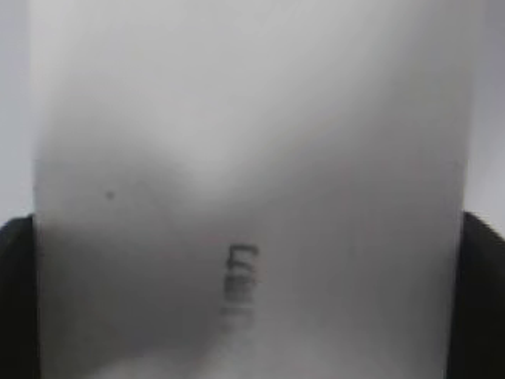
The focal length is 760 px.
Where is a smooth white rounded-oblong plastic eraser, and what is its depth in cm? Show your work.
Position in the image: (254, 3)
Endpoints: (36, 170), (464, 170)
Apparent span = 464 − 36 = 428 px
Actual span ≈ 5.8 cm
Distance = focal length × actual span ÷ apparent span = 760 × 5.8 ÷ 428 = 10.3 cm
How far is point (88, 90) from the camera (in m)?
0.102
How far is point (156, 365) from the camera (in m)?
0.107
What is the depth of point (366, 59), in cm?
10.0
